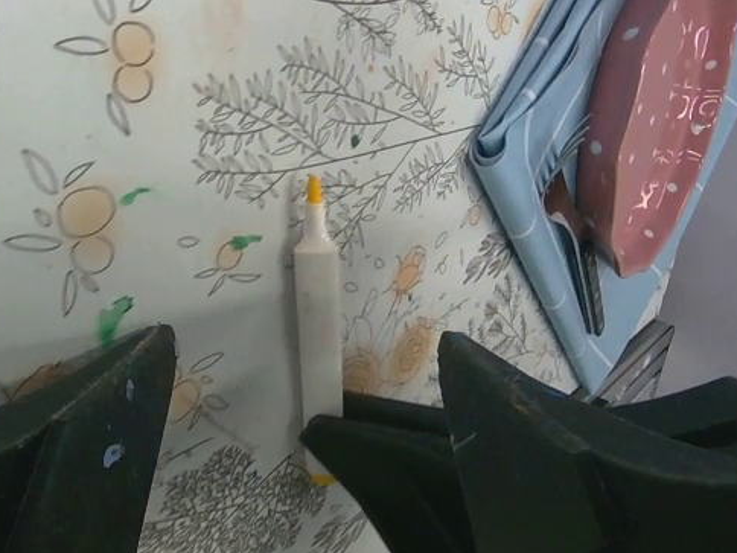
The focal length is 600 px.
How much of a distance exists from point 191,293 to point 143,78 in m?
0.054

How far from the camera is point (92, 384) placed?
3.92 inches

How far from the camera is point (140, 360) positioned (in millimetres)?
119

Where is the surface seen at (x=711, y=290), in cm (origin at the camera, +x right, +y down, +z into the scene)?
(34.6, 1.4, 63.6)

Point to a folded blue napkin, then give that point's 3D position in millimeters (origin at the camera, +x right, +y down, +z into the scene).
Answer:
[550, 99], at (76, -75, 260)

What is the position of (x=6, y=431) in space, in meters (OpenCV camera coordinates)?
(-0.050, 0.022, 0.078)

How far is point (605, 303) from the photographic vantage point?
427 mm

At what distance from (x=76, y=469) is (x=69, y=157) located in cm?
6.3

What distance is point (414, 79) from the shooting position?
19.9 cm

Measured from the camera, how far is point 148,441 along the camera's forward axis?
12.5 cm

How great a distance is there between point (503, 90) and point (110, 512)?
0.694 ft

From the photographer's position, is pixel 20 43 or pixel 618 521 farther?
pixel 20 43

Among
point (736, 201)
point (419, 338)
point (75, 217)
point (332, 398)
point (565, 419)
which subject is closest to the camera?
point (565, 419)

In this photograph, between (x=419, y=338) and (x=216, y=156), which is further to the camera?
(x=419, y=338)

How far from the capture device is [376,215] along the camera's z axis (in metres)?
0.204

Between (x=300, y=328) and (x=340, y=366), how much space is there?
0.83 inches

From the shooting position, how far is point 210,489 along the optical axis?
7.04 inches

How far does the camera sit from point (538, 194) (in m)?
0.283
